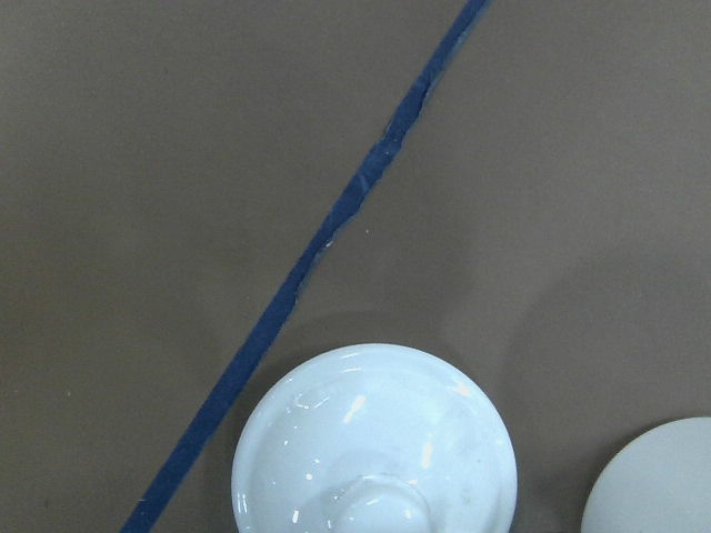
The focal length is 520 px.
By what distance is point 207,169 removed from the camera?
0.200 metres

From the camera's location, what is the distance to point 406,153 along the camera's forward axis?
0.202 metres

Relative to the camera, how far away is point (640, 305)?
0.207m

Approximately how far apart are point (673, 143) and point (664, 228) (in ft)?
0.111

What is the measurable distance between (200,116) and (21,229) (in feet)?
0.269

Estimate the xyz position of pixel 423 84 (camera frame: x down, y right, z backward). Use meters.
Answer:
(-0.072, 0.027, -0.201)

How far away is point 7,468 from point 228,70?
7.02 inches

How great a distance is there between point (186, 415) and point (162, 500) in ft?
0.115

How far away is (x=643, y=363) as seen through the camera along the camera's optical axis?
0.684ft

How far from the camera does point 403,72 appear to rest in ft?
0.658

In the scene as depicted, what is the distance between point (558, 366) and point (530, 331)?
0.019 meters

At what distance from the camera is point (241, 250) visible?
201 millimetres

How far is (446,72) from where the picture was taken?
20.1 centimetres

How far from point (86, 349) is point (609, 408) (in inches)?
8.25

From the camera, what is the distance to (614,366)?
208mm

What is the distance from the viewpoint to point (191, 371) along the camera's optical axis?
20.2 cm

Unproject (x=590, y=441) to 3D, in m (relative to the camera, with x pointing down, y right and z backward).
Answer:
(0.070, 0.095, -0.209)

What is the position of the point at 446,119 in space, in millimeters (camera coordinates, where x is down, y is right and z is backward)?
(-59, 35, -202)
